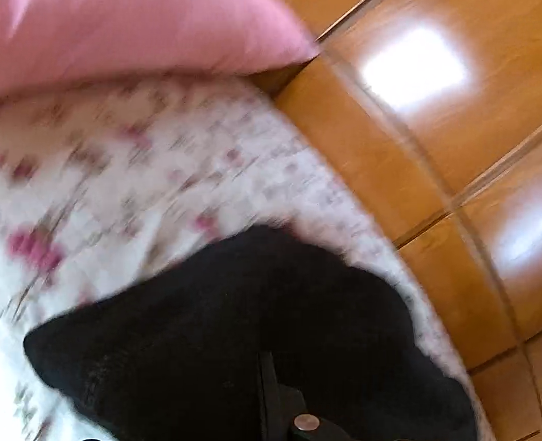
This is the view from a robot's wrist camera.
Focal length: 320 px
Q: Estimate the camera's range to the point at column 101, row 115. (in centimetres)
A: About 18.7 cm.
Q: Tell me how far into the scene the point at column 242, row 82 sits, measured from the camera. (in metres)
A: About 0.507 m.
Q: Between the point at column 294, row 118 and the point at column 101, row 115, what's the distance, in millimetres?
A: About 457 mm.
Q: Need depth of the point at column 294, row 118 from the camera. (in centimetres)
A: About 59.6 cm.
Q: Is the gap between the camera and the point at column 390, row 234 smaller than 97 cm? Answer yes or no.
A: Yes.
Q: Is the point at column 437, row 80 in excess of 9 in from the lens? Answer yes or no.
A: Yes.
